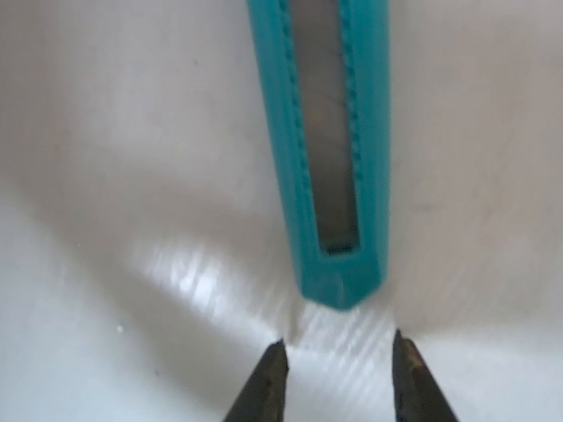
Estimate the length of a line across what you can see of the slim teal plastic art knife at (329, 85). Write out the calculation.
Physical size ≈ 2.9 cm
Edge pixels: (262, 87), (388, 84)
Size in pixels = √((388 - 262)² + (87 - 84)²) = 126 px
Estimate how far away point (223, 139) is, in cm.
8.7
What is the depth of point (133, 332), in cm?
10.0
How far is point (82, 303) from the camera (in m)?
0.095
